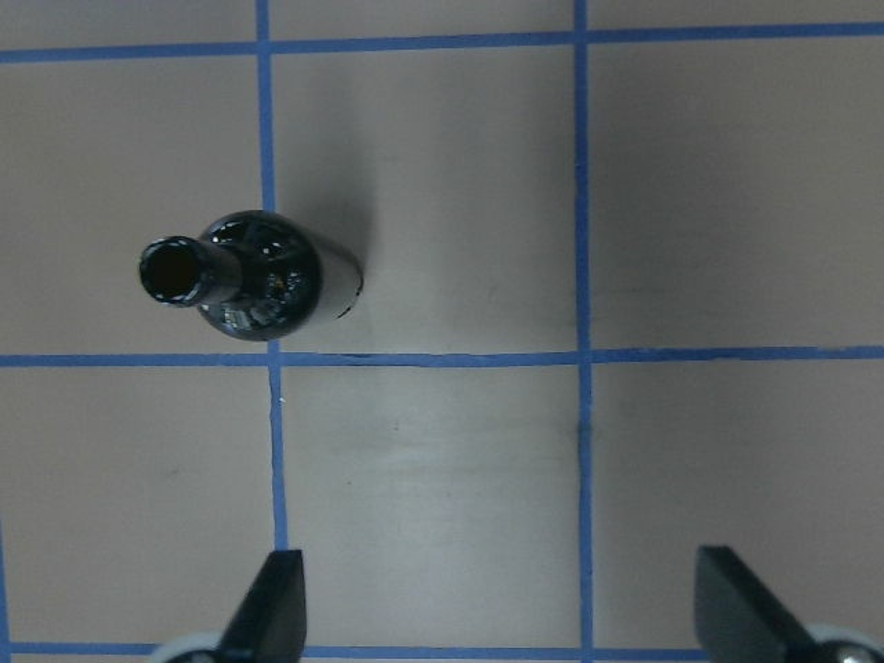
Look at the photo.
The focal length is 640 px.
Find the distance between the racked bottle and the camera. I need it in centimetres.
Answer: 31 centimetres
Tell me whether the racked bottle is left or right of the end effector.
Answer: left
